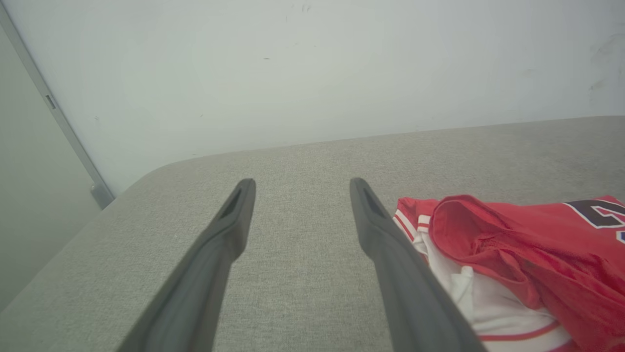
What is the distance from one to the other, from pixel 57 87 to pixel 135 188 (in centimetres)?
48.2

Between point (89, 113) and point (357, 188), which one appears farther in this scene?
point (89, 113)

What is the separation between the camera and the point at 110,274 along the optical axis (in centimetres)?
25.7

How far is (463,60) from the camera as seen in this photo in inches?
22.29

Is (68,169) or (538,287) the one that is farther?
(68,169)

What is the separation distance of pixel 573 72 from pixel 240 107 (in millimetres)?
867

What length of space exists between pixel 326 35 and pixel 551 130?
48.5 cm

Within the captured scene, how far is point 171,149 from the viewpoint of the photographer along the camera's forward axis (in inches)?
27.82

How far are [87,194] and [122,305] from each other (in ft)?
2.37

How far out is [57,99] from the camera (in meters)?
0.63

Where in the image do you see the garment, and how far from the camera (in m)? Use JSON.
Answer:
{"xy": [517, 259], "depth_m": 0.152}

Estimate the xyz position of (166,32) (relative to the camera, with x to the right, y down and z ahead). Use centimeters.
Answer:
(-34.4, -31.9, 54.6)

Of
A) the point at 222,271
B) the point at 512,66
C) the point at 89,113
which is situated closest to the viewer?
the point at 222,271

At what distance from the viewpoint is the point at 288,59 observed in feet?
1.88

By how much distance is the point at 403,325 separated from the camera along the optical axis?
0.186 feet

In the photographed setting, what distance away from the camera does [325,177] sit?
0.36 meters

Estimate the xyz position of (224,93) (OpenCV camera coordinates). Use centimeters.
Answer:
(-22.9, -19.4, 61.8)

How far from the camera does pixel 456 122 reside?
64.3cm
